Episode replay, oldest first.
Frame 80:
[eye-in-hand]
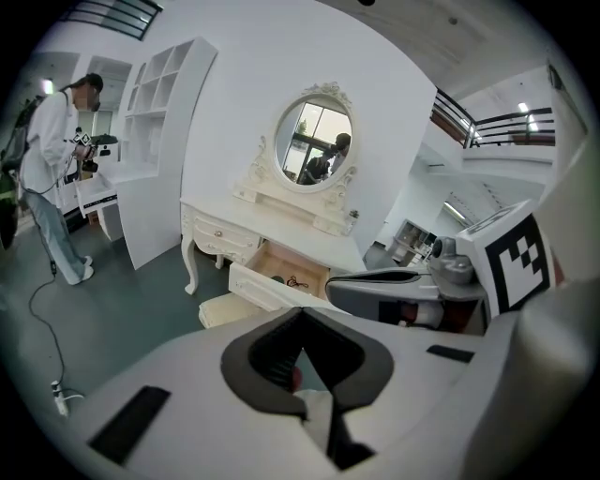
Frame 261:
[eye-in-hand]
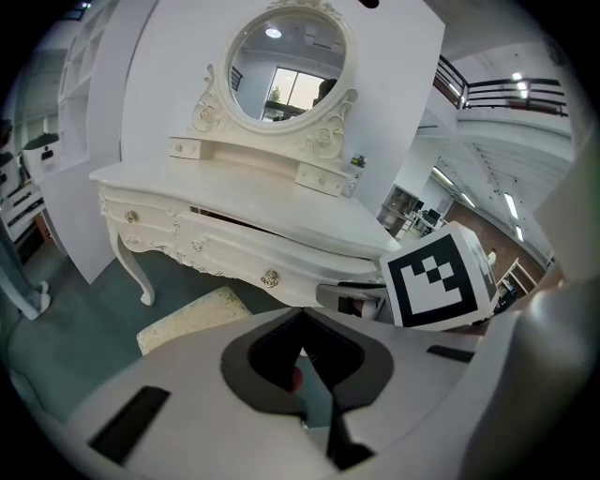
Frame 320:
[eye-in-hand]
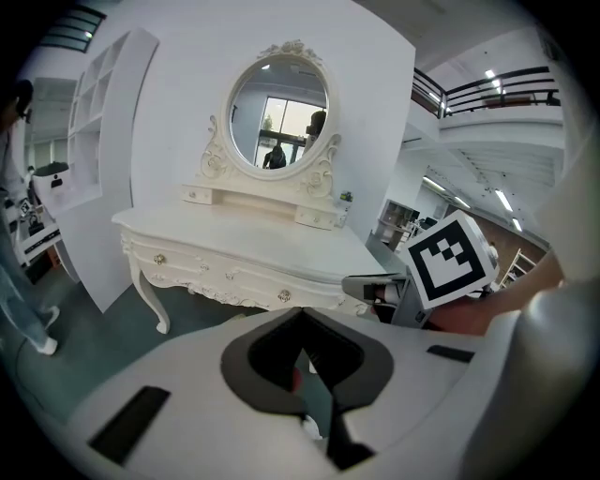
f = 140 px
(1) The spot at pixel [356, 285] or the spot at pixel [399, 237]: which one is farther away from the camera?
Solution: I think the spot at pixel [399, 237].
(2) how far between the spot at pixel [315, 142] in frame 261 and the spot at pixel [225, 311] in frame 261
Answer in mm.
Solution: I get 675 mm.
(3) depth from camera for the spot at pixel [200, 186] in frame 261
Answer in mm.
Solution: Its depth is about 265 mm.
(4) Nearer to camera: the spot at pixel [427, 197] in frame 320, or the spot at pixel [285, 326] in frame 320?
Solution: The spot at pixel [285, 326] in frame 320 is the nearer one.
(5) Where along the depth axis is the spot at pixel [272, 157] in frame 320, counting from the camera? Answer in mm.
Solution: I'd estimate 609 mm.
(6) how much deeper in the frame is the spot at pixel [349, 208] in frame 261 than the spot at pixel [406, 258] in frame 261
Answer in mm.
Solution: It's 358 mm deeper.
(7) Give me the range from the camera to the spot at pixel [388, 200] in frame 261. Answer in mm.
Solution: Close to 3271 mm.
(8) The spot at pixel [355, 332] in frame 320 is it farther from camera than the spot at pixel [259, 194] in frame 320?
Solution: no
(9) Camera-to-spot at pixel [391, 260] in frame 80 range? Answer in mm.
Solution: Depth: 3281 mm.
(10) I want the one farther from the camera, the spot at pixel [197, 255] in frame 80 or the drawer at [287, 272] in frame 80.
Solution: the spot at pixel [197, 255] in frame 80
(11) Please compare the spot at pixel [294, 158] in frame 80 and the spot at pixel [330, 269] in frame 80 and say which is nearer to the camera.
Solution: The spot at pixel [330, 269] in frame 80, I think.
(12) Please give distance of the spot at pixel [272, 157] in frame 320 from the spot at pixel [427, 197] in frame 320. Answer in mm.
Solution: I get 5692 mm.
